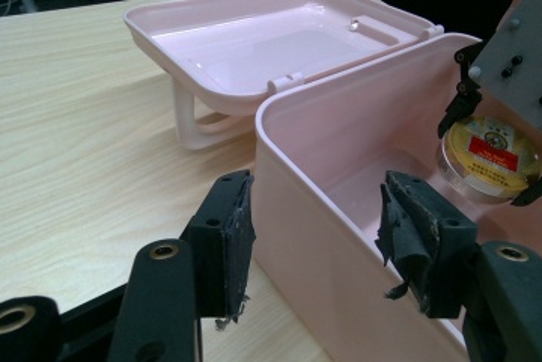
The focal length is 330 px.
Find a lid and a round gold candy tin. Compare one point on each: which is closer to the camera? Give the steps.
Lid: at (243, 49), depth ≈ 27.9 cm
Round gold candy tin: at (488, 159), depth ≈ 23.7 cm
Compare the depths: 23.7 < 27.9
Closer to the camera: round gold candy tin
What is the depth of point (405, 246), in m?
0.081
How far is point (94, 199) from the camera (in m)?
0.254
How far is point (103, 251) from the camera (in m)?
0.231
